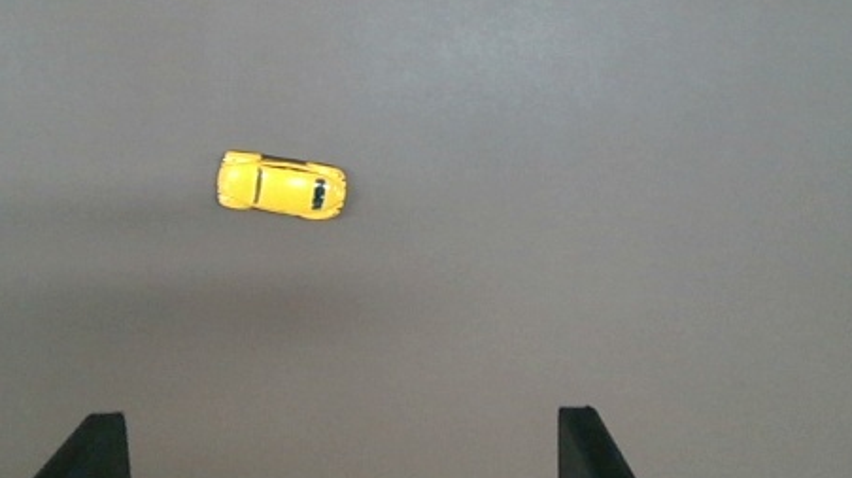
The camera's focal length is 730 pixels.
For a 80mm opening, is the car narrow enough?
1. Yes
2. No
Answer: 1
How far off is the car from whoever took this picture?
1. 277mm
2. 585mm
Answer: 2
What's the real length of the car, longest dimension?
1. 155mm
2. 69mm
3. 104mm
Answer: 3
